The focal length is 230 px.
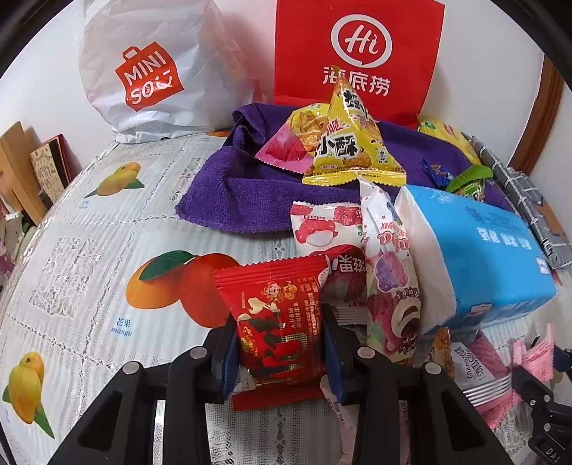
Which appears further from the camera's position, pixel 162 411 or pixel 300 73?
pixel 300 73

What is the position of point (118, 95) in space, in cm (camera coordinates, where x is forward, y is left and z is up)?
(21.8, 23.5, 20.3)

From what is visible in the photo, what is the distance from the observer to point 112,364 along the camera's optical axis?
3.48 inches

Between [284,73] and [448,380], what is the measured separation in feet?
1.13

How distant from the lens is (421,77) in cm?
23.2

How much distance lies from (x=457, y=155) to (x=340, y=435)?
1.273 ft

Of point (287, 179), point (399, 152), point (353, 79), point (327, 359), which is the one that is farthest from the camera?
point (399, 152)

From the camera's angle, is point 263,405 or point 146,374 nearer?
point 146,374

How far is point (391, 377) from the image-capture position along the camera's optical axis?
0.189 feet

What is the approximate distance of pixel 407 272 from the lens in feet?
0.34

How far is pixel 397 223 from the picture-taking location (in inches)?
4.52

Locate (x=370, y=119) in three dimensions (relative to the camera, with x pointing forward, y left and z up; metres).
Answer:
(0.138, -0.059, 0.079)

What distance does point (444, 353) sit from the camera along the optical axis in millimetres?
69

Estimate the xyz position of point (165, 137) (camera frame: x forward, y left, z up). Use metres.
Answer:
(0.289, 0.177, 0.145)

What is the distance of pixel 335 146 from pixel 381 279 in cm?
8.8

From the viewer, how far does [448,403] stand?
4.3cm

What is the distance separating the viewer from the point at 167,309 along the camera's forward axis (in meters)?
0.12

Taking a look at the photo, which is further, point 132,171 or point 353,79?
point 353,79

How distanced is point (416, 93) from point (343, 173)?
250 millimetres

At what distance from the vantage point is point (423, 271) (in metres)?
0.10

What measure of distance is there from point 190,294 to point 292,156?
0.492ft

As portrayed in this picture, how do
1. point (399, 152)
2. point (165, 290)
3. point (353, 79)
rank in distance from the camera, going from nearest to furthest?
1. point (165, 290)
2. point (353, 79)
3. point (399, 152)

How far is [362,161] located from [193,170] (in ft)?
0.55
